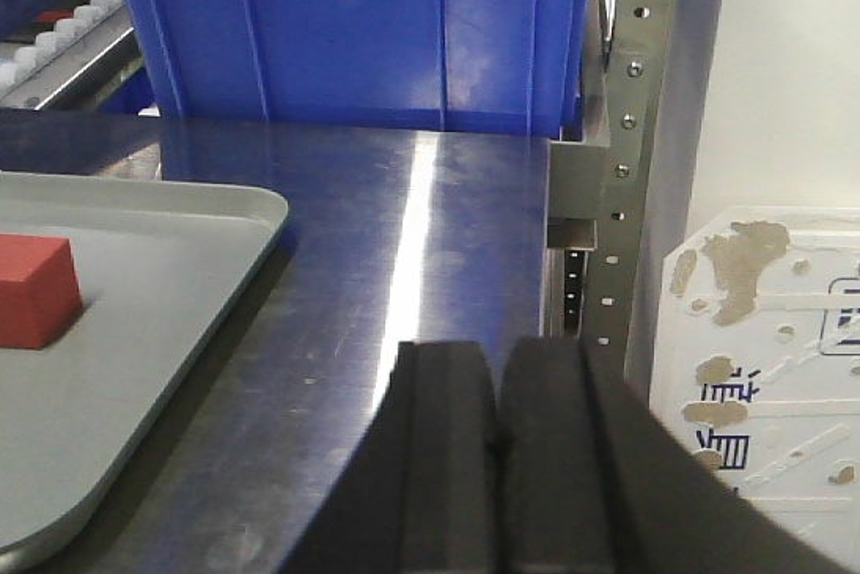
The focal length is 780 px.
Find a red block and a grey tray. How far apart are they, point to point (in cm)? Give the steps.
Red block: pixel (36, 298), depth ≈ 32.1 cm
Grey tray: pixel (167, 250), depth ≈ 39.9 cm
Offset in the image plane ≈ 2.3 cm
Depth offset = 39.9 − 32.1 = 7.8 cm
Total distance = √(offset in the image plane² + depth offset²) = √(2.3² + 7.8²) = 8.1 cm
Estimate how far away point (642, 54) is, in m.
0.646
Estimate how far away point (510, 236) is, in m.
0.429
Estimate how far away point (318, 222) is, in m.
0.439
